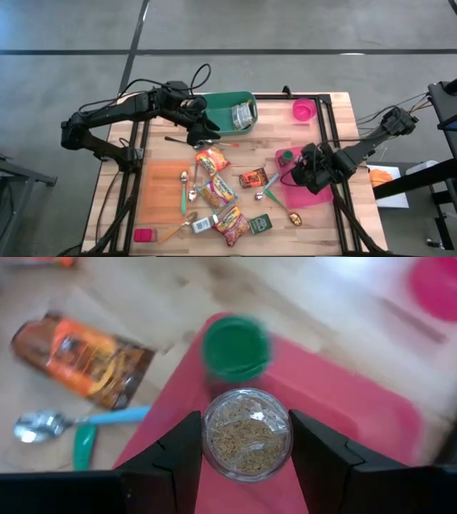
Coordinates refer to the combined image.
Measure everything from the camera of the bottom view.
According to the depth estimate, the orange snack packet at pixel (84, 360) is 24.4 cm from the camera.
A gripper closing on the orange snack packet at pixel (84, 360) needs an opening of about 6.9 cm.
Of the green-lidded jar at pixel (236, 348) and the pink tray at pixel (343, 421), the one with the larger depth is the pink tray.
